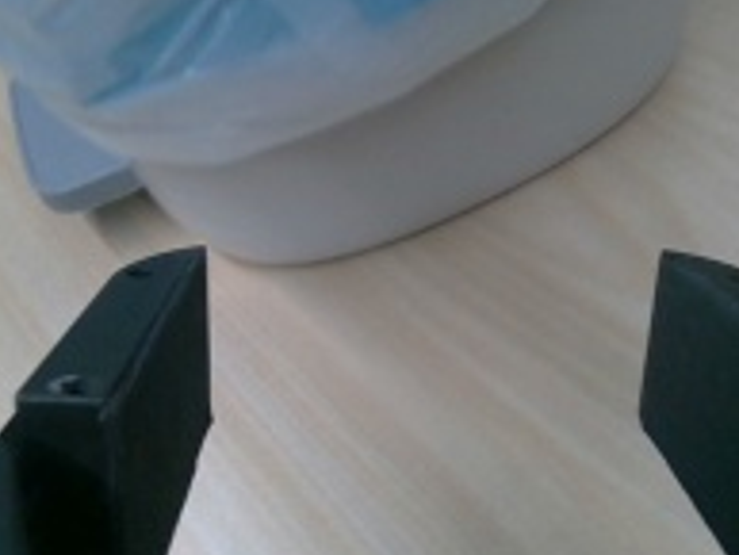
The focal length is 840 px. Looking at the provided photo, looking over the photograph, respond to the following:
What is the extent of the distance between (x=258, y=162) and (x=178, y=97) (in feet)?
0.13

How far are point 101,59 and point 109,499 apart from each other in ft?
0.35

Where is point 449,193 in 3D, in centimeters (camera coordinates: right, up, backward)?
(2.2, 2.4, -23.3)

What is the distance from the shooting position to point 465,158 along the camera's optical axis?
0.22 meters

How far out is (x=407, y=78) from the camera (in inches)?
6.54

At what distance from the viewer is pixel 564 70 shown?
0.21m

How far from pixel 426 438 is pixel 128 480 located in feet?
0.48

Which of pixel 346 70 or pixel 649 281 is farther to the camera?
pixel 649 281

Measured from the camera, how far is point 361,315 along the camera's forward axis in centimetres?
23.7

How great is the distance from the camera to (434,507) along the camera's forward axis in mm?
205

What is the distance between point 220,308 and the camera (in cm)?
24.8

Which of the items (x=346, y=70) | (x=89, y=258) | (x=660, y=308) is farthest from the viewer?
(x=89, y=258)

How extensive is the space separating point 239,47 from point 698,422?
10.3 centimetres

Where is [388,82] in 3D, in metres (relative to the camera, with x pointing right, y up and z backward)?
(0.004, 0.039, -0.165)

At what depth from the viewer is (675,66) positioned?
0.858 ft

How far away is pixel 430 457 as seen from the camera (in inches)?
8.34

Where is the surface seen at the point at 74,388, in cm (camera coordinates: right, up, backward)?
(-2.6, -1.0, -7.3)

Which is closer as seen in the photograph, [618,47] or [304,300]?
[618,47]

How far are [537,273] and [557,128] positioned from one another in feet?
0.14

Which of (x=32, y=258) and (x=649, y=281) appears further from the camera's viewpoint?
(x=32, y=258)

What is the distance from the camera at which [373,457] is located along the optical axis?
0.21 metres

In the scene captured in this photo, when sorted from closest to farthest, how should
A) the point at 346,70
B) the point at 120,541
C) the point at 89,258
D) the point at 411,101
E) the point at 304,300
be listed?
the point at 120,541 → the point at 346,70 → the point at 411,101 → the point at 304,300 → the point at 89,258

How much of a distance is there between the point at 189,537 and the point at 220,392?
4.0cm
